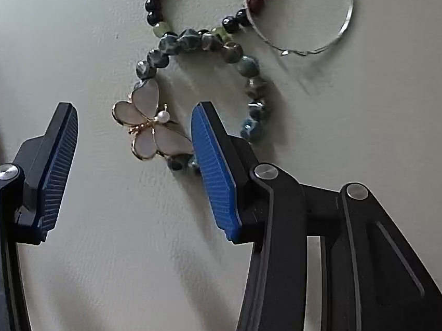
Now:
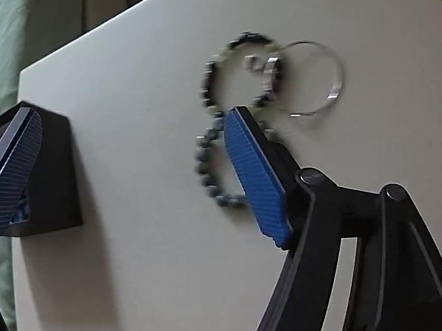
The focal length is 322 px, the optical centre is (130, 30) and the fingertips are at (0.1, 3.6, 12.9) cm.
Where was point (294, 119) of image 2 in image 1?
[281, 57]
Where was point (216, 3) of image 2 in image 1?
out of view
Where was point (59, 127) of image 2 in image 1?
out of view
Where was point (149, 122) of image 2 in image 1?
[72, 40]
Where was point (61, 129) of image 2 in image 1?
out of view
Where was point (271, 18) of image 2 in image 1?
out of view
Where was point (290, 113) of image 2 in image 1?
[274, 47]
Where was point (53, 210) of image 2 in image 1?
out of view
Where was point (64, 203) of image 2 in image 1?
out of view
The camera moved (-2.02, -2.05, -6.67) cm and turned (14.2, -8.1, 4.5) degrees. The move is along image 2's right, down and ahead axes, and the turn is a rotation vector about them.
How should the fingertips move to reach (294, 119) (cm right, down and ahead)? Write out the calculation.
Same point in image 1: (281, 57)
Lens distortion: too large to triangulate
Estimated depth ≈ 17.5 cm
Right of the camera ≈ 10.2 cm
Down from the camera ≈ 5.6 cm
Offset = (right, down, depth) - fingertips = (10.2, 5.6, 17.5) - (0.1, 3.6, 12.9) = (10.1, 2.0, 4.6) cm
Between the fingers? no
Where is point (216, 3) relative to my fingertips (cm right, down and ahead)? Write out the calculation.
Same point in image 1: out of view, so can't triangulate
Estimated depth ≈ 25.4 cm
Right of the camera = (x - centre x) * depth / focal length = (216 - 130) * 25.4 / 322 = 6.8 cm
Down from the camera = (y - centre y) * depth / focal length = (3 - 30) * 25.4 / 322 = -2.1 cm
Offset = (right, down, depth) - fingertips = (6.8, -2.1, 25.4) - (0.1, 3.6, 12.9) = (6.7, -5.7, 12.5) cm
Between the fingers? no
